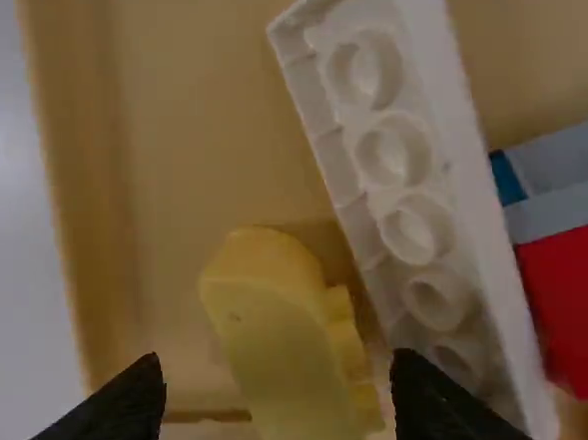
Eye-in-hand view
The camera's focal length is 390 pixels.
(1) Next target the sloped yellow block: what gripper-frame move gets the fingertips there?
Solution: Left 0.0 inches, up 0.9 inches, back 0.5 inches.
